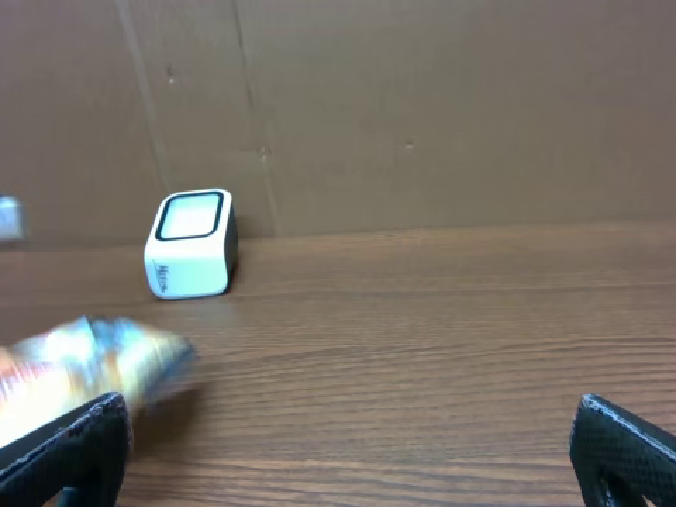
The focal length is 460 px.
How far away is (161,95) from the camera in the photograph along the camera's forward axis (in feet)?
1.933

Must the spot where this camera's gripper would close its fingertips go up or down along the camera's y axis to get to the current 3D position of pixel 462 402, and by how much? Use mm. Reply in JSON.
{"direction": "down", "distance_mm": 75}

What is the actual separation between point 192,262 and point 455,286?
28.4 centimetres

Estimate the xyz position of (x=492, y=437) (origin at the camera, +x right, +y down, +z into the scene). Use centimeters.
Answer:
(10.3, 12.3, 30.3)

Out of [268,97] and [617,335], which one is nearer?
[617,335]

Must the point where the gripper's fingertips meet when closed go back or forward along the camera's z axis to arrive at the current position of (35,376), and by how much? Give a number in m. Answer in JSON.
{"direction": "forward", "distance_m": 0.165}

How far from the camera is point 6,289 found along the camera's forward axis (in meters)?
0.591

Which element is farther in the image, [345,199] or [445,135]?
[345,199]

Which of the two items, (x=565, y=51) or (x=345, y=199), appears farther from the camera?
(x=345, y=199)

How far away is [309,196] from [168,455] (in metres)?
0.388

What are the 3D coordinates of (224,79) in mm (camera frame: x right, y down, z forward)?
(-142, -218, 573)

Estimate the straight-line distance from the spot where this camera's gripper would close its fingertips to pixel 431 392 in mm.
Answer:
271

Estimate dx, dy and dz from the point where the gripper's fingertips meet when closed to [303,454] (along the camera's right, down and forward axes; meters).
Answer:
(-0.025, 0.101, 0.213)

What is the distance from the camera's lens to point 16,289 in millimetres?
588

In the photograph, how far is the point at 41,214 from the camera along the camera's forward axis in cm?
68.6

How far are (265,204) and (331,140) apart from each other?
0.432 ft

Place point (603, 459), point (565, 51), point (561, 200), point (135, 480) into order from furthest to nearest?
point (561, 200) → point (565, 51) → point (135, 480) → point (603, 459)

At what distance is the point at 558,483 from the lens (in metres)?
0.267

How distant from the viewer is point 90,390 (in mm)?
259

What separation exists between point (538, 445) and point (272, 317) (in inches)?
10.57

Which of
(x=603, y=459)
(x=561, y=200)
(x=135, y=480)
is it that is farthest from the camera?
(x=561, y=200)

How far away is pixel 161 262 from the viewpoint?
0.499m

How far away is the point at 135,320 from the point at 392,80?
0.402m

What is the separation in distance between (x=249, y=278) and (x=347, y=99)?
0.824ft

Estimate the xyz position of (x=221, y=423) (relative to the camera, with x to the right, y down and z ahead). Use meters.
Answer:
(-0.086, 0.126, 0.342)

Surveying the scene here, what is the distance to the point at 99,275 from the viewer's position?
60.1 centimetres

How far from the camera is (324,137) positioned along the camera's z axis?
59.3cm
